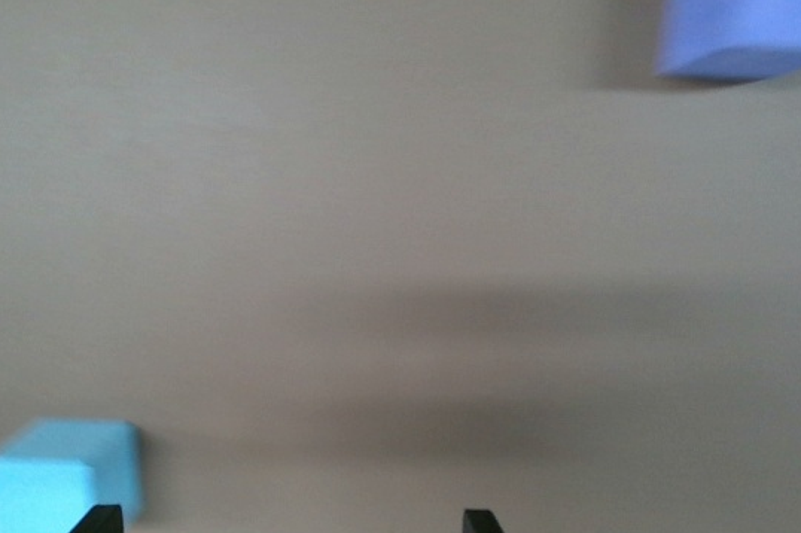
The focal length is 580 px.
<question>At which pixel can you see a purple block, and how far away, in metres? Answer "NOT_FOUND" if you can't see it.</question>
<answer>734,12, 0.259 meters</answer>
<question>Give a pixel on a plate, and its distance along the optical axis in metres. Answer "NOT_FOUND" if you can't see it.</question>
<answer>NOT_FOUND</answer>
